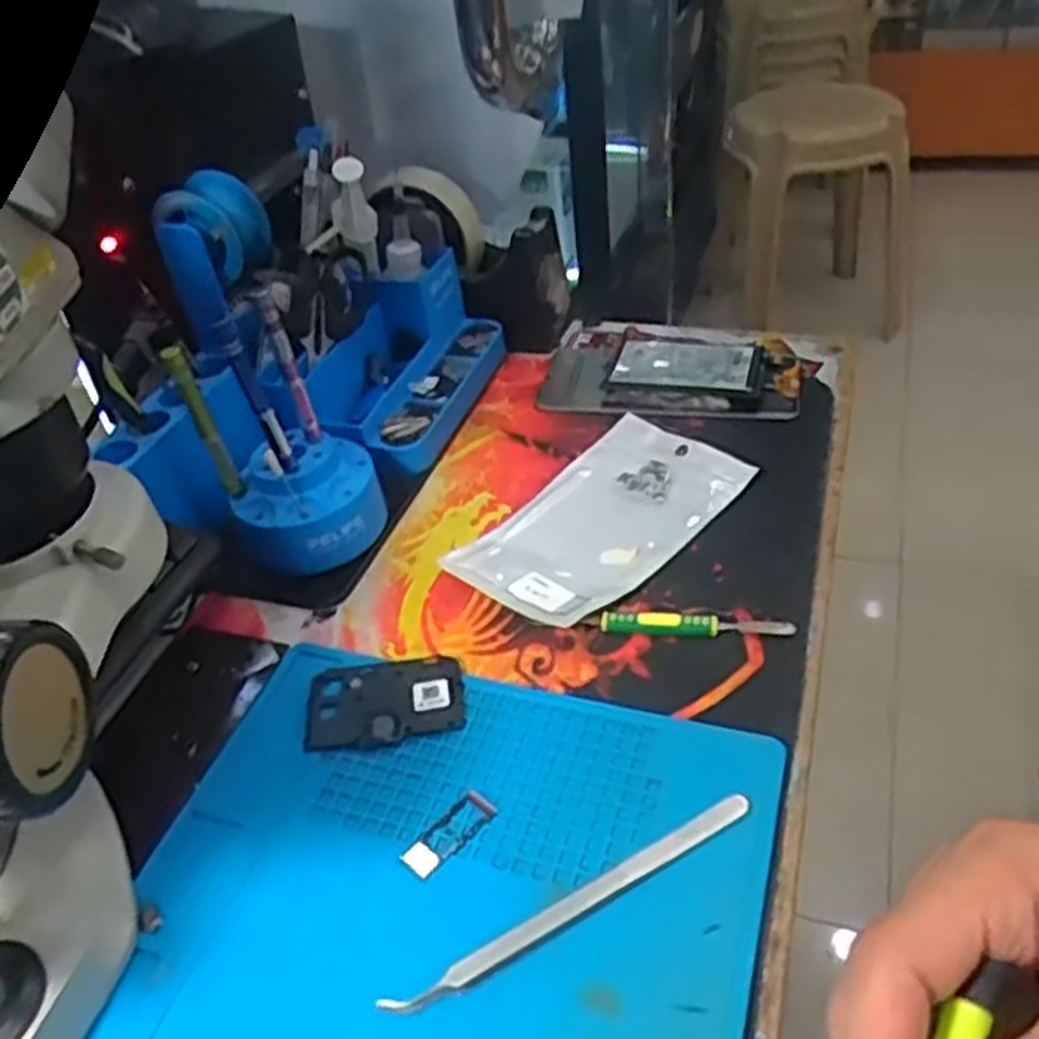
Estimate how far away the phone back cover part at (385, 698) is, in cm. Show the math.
Edges: (305, 716), (464, 697)
Actual span across the line of sight ≈ 7.2 cm
Apparent span = √((464 - 305)² + (716 - 697)²) = 160 px
Focal length ≈ 950 px
Distance = focal length × actual span / apparent span = 950 × 7.2 / 160 = 42.8 cm
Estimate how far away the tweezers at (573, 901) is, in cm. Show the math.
Edges: (391, 1013), (748, 803)
Actual span across the line of sight ≈ 14.9 cm
Apparent span = √((748 - 391)² + (1013 - 803)²) = 414 px
Distance = focal length × actual span / apparent span = 950 × 14.9 / 414 = 34.2 cm
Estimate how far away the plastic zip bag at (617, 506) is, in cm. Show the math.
Edges: (439, 561), (757, 469)
Actual span across the line of sight ≈ 17.4 cm
Apparent span = √((757 - 439)² + (561 - 469)²) = 331 px
Distance = focal length × actual span / apparent span = 950 × 17.4 / 331 = 49.9 cm
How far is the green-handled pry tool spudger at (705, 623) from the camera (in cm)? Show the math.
Edges: (588, 621), (797, 628)
Actual span across the line of sight ≈ 9.7 cm
Apparent span = √((797 - 588)² + (628 - 621)²) = 209 px
Distance = focal length × actual span / apparent span = 950 × 9.7 / 209 = 44.1 cm
